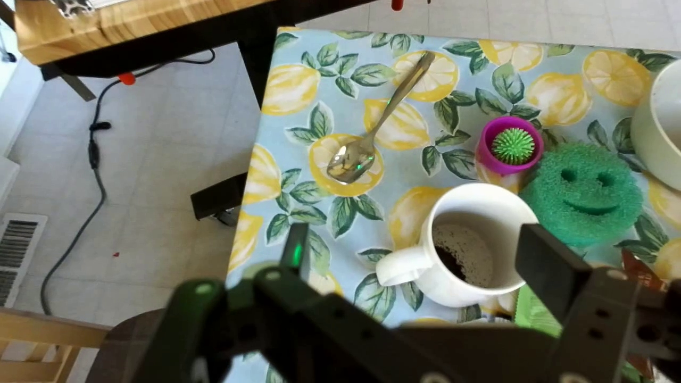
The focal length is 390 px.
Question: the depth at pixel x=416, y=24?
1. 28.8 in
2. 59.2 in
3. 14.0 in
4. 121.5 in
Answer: 2

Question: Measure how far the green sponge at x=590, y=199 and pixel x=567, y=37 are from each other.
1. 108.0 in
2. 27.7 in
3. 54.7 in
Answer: 3

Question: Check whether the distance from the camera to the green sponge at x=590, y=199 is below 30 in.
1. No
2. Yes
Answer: 2

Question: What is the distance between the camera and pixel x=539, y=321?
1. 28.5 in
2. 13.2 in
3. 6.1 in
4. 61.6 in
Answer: 2

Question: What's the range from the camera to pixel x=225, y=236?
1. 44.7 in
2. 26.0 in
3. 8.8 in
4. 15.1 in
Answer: 1

